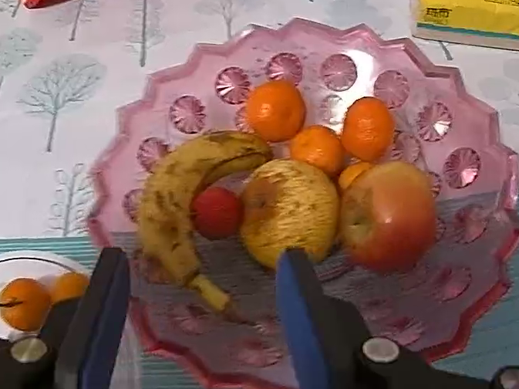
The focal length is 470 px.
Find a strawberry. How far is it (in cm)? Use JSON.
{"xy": [215, 210], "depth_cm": 28.8}
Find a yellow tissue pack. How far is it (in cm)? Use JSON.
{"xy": [463, 4], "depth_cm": 37.7}
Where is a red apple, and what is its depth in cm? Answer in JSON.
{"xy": [386, 224], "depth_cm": 24.7}
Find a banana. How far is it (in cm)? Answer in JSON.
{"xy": [210, 157], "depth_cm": 32.2}
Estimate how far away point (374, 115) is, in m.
0.31
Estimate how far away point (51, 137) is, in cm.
42.7
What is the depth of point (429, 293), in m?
0.25
